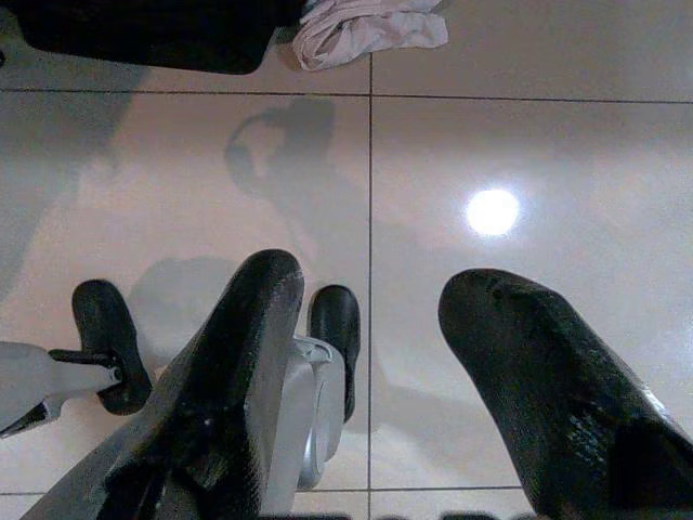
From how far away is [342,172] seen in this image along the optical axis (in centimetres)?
62.9

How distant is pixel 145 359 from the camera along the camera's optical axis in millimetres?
630

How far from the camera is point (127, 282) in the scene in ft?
2.059

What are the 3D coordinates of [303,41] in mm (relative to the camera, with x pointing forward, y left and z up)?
(594, 62, 299)

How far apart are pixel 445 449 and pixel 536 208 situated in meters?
0.373

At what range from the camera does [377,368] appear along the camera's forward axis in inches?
24.99

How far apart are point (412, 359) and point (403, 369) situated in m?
0.020

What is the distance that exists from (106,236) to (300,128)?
31.9 cm

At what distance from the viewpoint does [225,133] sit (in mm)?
626

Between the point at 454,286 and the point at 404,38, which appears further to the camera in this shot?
the point at 404,38

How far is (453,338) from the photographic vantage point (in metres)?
0.101

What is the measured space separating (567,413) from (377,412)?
0.606 metres

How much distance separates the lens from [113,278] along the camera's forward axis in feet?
2.057

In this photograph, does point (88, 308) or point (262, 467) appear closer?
point (262, 467)

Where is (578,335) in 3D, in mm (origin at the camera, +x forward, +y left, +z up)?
(67, -35, -11)

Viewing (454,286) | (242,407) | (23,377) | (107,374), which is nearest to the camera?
(242,407)

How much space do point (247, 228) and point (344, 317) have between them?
19.0cm

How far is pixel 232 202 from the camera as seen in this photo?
0.628 m

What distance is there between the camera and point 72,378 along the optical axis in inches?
19.16

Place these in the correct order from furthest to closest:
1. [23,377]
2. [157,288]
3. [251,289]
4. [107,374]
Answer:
1. [157,288]
2. [107,374]
3. [23,377]
4. [251,289]

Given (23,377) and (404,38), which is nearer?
(23,377)

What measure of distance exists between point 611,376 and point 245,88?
0.649 m

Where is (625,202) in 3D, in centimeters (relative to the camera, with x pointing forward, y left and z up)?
(64.3, -40.7, 8.7)
